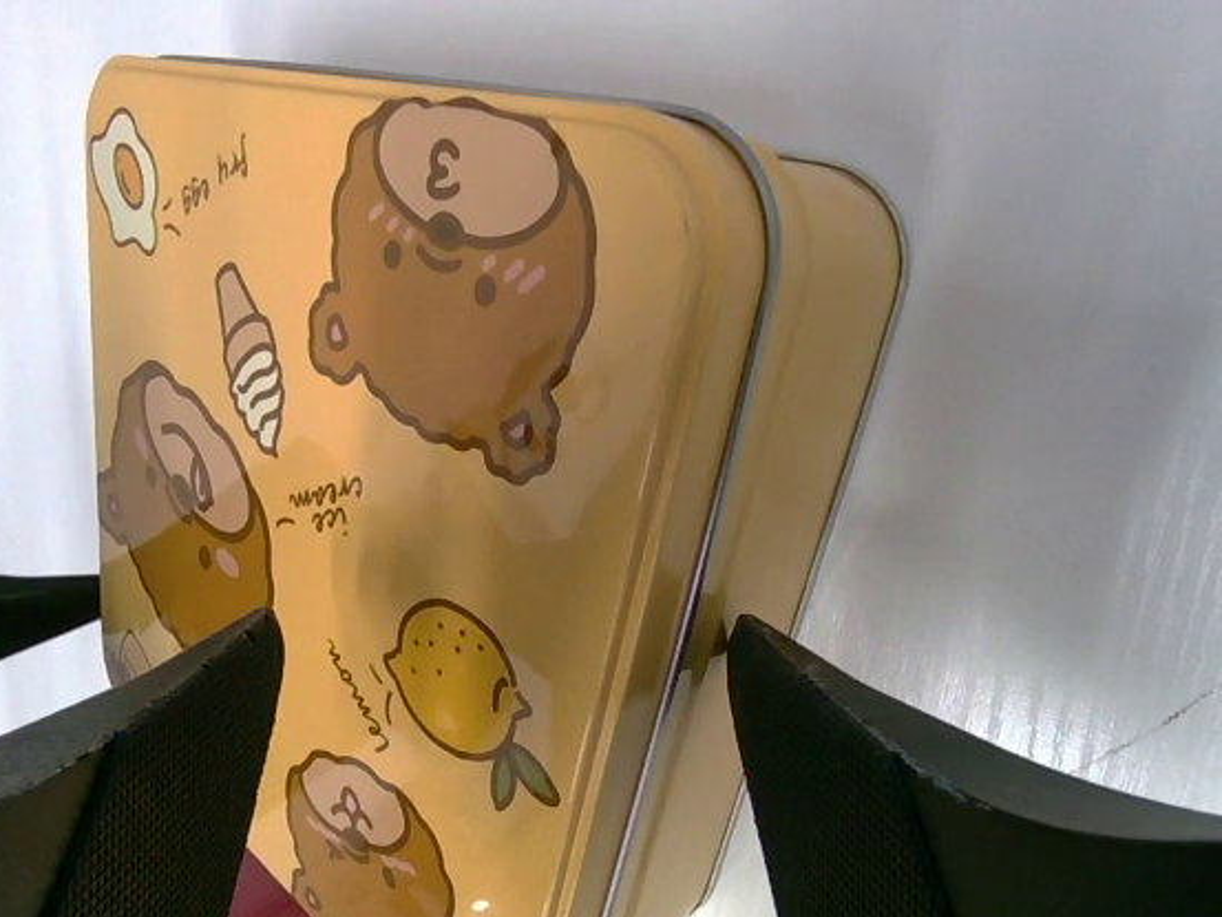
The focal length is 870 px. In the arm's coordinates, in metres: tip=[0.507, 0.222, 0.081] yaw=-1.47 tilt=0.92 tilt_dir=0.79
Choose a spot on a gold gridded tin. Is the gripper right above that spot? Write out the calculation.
Gold gridded tin: pixel (487, 376)
Spot straight below the gripper: (501, 634)
Offset right in the image ≈ 0.003 m
Offset up in the image ≈ 0.044 m
Image right, in the arm's axes = (cos(yaw), sin(yaw)) = (cos(-1.47), sin(-1.47)) = (0.101, -0.995)
Image up, in the arm's axes = (-sin(yaw), cos(yaw)) = (0.995, 0.101)
Move = offset right · image right + offset up · image up = 0.003 · (0.101, -0.995) + 0.044 · (0.995, 0.101) = (0.044, 0.001) m
Goal = tip + move = (0.507, 0.222) + (0.044, 0.001) = (0.551, 0.223) m
Distance to move = √(0.044² + 0.001²) = 0.044 m
Lined up (within 0.02 m)? 0.044 ≥ 0.02, so no
